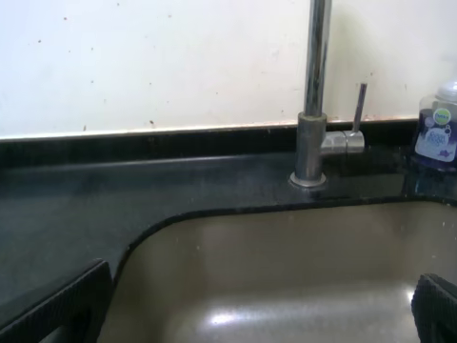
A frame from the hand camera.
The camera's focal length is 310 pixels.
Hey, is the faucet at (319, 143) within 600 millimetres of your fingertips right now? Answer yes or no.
Yes
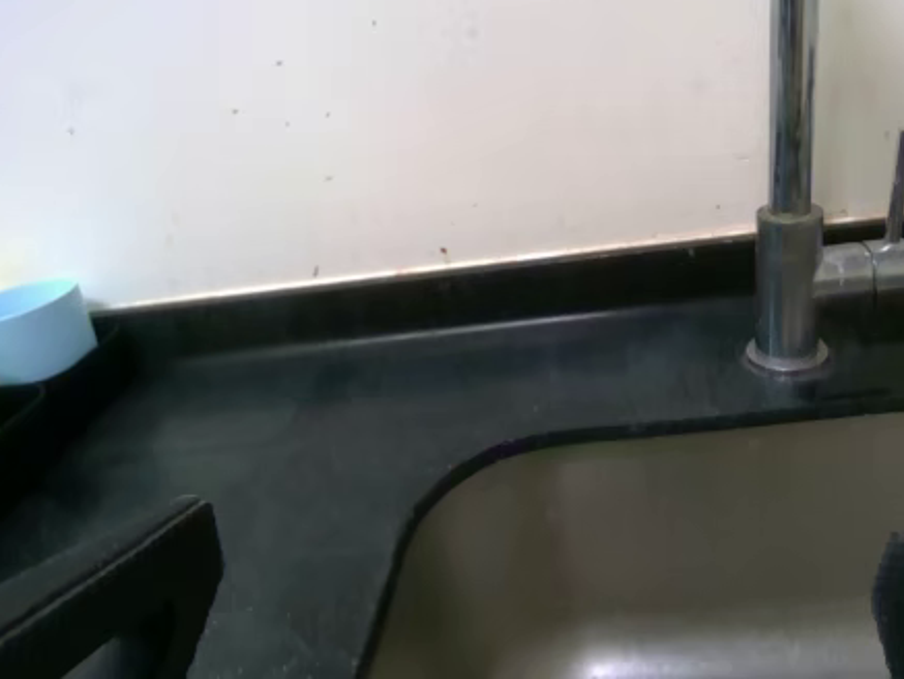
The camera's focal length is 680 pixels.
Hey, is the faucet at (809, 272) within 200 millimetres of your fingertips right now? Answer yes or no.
No
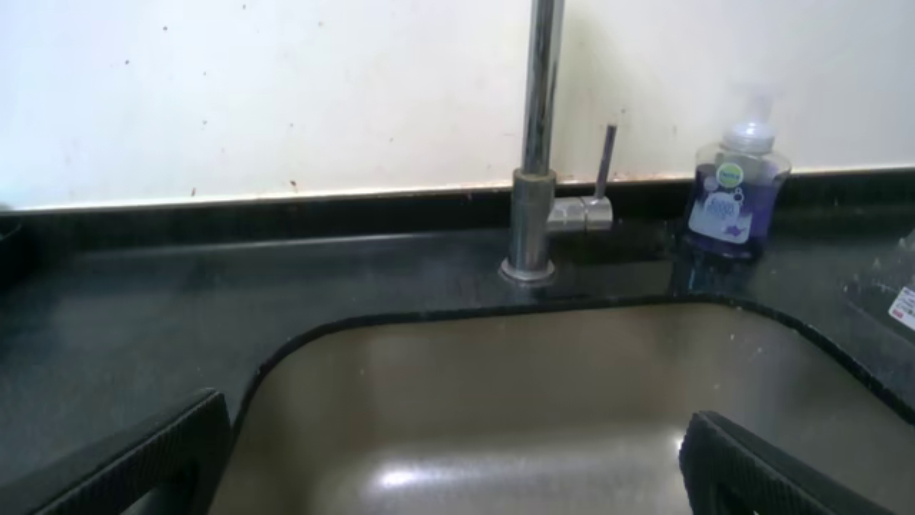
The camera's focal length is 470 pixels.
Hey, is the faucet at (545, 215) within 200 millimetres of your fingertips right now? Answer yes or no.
No
